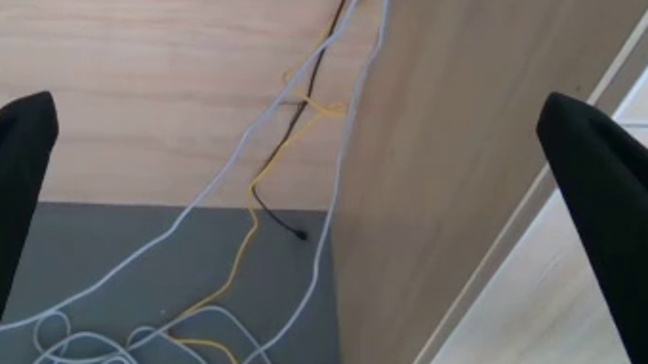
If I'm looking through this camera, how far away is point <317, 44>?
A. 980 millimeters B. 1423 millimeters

A.

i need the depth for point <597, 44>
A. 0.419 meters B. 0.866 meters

A.

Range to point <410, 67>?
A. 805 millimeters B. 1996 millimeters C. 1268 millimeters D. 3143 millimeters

A.

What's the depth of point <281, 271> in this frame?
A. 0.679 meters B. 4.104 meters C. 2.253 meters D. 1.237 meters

D.

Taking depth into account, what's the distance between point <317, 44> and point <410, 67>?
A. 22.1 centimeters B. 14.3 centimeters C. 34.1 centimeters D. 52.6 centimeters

A.

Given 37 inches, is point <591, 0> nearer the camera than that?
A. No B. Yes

B.

